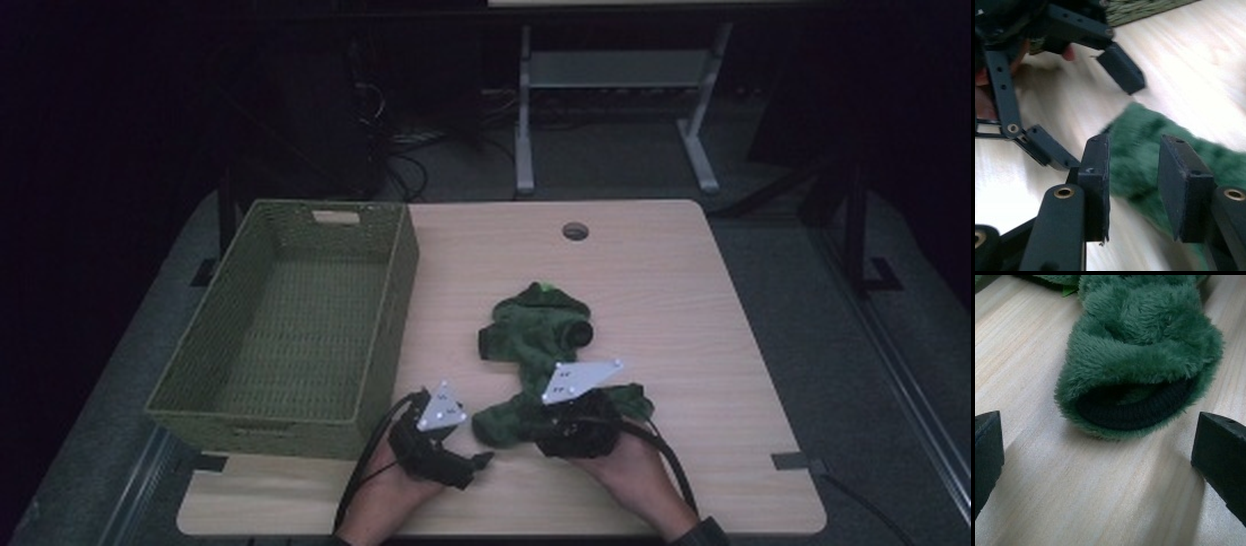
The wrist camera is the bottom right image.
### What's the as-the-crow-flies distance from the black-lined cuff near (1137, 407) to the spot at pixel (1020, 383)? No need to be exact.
60 mm

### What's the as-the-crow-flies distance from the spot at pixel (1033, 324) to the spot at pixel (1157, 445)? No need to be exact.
95 mm

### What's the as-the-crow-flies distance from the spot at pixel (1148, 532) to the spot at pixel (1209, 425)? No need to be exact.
45 mm

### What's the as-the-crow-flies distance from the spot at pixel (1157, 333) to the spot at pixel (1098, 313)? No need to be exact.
24 mm

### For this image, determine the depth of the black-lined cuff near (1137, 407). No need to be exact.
94 mm

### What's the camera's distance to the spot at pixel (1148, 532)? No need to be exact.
93 mm

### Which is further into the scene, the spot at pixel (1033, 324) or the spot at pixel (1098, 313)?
the spot at pixel (1033, 324)

